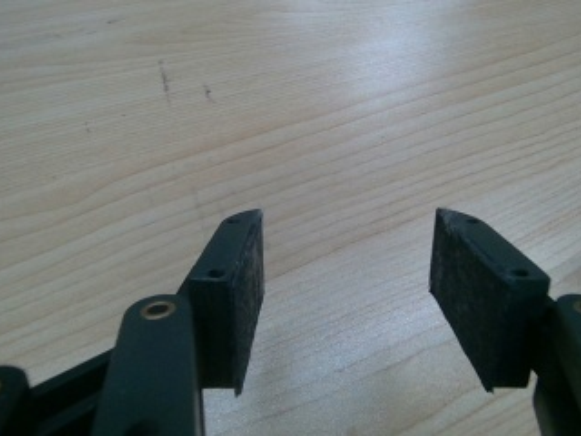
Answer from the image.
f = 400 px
which nearer pixel (309, 247) vs pixel (88, 68) ... pixel (309, 247)
which nearer pixel (558, 113) vs pixel (345, 49) ... pixel (558, 113)
which nearer pixel (93, 77) vs pixel (331, 164) ... pixel (331, 164)
pixel (296, 89) distance to camera ... 8 in
